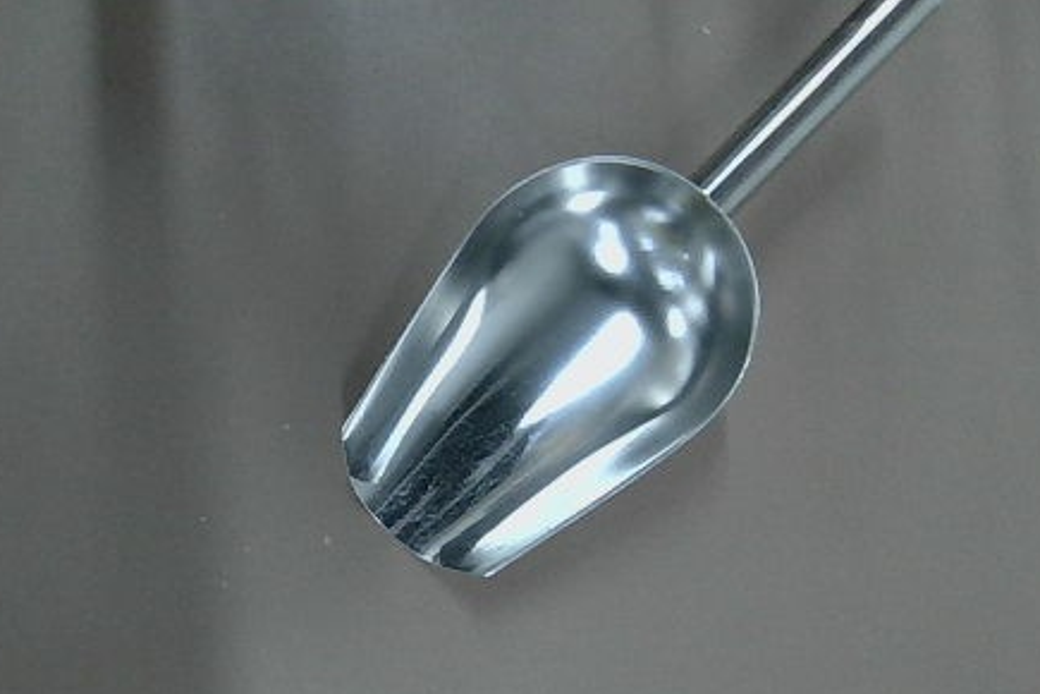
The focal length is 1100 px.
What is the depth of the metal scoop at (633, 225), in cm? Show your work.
Actual span ≈ 8.1 cm
Edge pixels: (569, 161), (752, 343)
Span in pixels = √((752 − 569)² + (343 − 161)²) = 258 px
Distance from the camera = focal length × actual span ÷ span in pixels = 1100 × 8.1 ÷ 258 = 34.5 cm
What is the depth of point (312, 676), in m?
0.382
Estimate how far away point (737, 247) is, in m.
0.341
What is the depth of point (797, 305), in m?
0.385
